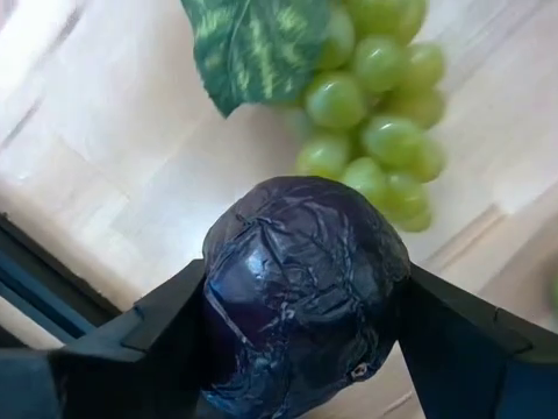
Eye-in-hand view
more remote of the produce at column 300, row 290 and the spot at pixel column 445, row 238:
spot at pixel column 445, row 238
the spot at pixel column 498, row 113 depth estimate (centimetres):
16.7
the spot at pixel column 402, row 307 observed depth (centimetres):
9.2
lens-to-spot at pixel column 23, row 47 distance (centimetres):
16.1
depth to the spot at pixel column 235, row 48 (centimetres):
11.2
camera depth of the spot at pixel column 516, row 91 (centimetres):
16.4
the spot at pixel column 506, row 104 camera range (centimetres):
16.6
